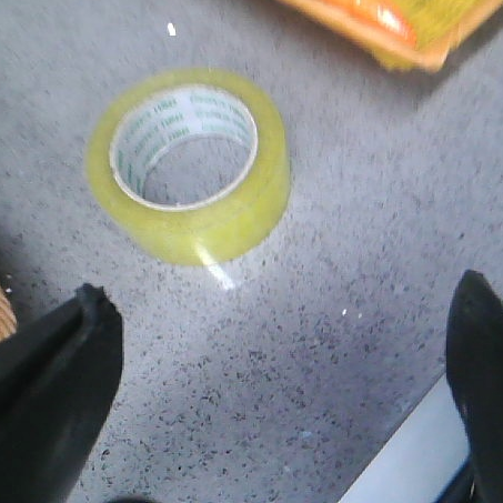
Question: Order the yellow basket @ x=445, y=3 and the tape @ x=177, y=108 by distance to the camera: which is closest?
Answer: The tape.

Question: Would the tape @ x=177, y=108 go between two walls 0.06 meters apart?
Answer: No.

